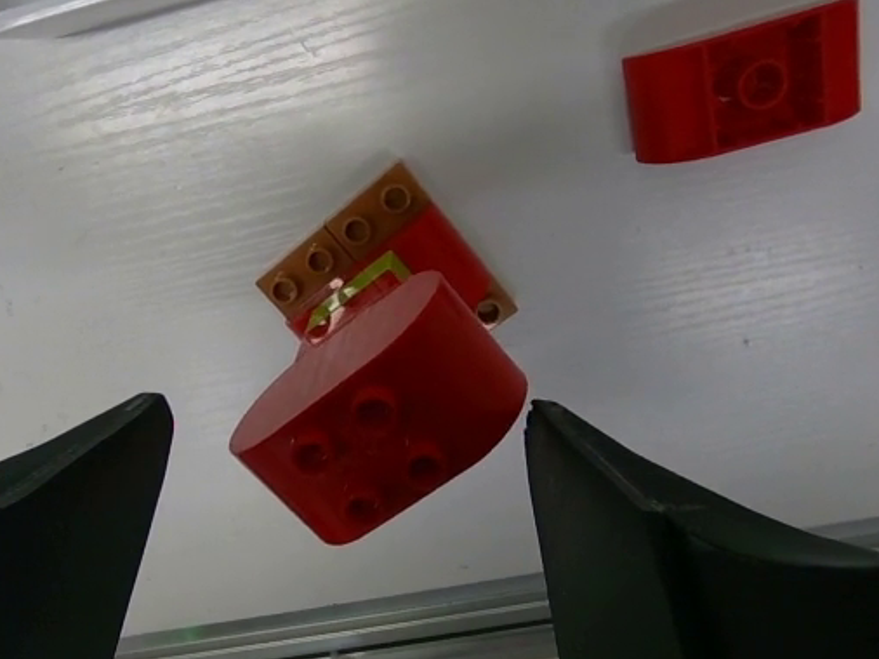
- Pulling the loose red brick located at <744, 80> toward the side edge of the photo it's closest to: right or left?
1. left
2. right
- 2
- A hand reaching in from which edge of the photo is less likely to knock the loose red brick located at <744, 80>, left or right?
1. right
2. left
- 2
